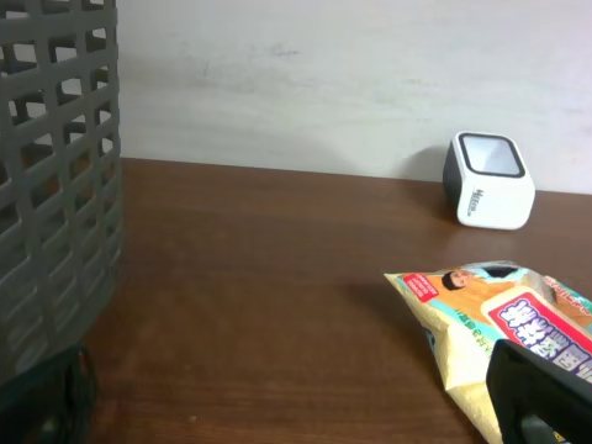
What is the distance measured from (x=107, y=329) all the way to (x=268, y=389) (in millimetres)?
141

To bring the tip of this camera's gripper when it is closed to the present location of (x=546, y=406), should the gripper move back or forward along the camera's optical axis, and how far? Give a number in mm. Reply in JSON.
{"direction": "back", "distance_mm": 21}

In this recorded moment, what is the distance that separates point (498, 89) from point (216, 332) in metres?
0.50

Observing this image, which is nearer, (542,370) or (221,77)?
(542,370)

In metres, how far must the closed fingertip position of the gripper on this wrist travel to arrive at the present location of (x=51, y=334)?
0.22

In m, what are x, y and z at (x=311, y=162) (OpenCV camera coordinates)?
(0.024, -0.094, 0.629)

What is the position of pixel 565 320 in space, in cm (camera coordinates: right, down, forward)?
(19.6, 7.1, 28.9)

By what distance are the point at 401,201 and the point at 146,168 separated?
0.38 metres

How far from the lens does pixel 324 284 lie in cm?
39.5

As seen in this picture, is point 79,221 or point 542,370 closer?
point 542,370

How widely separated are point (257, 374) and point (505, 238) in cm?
36.1

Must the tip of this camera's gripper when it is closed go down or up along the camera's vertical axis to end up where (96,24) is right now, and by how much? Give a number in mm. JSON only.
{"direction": "up", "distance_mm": 153}

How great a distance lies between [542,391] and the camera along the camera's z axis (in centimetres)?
7.5

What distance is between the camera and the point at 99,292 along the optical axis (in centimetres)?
31.5

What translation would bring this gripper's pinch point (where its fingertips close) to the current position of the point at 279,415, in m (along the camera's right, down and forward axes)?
(-0.010, 0.096, 0.174)

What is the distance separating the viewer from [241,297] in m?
0.37

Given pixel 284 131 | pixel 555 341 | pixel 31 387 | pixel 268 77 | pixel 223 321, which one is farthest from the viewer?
pixel 284 131

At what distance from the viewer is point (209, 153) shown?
2.058 ft

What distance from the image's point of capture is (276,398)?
280 mm

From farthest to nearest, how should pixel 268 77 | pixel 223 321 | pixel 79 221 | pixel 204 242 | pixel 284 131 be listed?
pixel 284 131 > pixel 268 77 > pixel 204 242 > pixel 223 321 > pixel 79 221

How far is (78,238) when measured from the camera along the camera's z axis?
0.26 meters

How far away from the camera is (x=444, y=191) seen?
0.60 meters

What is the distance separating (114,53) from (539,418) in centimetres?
29.5

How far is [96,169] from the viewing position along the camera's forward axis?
0.890 feet

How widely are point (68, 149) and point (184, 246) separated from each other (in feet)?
0.70

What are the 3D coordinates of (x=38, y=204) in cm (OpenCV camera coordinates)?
(-14.7, -1.0, 22.6)

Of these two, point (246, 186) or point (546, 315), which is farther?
point (246, 186)
